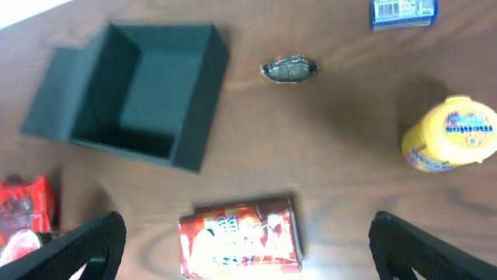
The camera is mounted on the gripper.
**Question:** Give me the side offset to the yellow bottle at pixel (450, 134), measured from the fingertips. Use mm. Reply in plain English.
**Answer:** The left-right offset of the yellow bottle at pixel (450, 134) with respect to the end effector is 176 millimeters right.

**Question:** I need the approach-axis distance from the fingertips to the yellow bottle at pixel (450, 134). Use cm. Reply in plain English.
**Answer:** The forward distance from the fingertips along the gripper's pointing direction to the yellow bottle at pixel (450, 134) is 12.8 centimeters.

